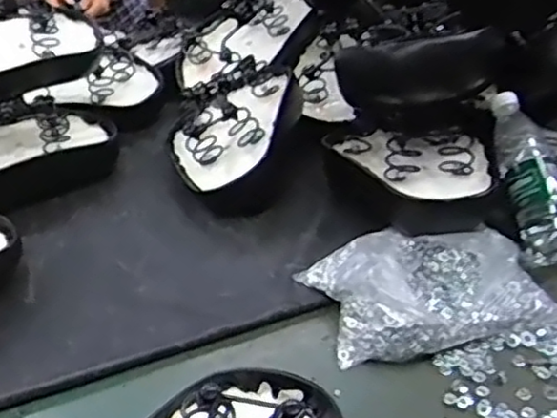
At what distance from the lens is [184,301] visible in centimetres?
79.0

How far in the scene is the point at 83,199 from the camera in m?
0.996

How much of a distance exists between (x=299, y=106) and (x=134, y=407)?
562 millimetres

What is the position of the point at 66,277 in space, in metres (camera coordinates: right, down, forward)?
(-0.263, 0.084, 0.851)

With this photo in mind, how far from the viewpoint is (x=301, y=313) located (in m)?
0.787

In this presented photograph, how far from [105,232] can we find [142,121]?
13.73 inches

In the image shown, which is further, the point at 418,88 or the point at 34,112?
the point at 34,112

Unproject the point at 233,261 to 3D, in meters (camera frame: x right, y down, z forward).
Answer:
(-0.055, 0.065, 0.849)

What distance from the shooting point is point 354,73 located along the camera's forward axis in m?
0.845

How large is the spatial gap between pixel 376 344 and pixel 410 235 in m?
0.164

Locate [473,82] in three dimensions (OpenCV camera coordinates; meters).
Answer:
(0.238, -0.154, 0.863)

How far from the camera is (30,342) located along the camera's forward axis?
75.4 cm

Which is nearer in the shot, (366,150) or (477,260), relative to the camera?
(477,260)

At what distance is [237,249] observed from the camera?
2.869 ft

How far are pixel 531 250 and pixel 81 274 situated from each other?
1.771ft

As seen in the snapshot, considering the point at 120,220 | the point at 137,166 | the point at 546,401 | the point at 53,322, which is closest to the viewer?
the point at 546,401

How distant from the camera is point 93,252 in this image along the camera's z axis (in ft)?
2.955

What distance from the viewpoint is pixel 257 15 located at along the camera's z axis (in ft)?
3.904

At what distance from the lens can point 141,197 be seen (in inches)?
39.69

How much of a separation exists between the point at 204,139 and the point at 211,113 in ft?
0.369

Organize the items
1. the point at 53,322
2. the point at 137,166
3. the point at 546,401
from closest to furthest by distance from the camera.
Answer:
the point at 546,401 → the point at 53,322 → the point at 137,166

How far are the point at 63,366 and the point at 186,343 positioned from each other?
0.429 ft

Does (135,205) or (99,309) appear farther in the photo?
(135,205)
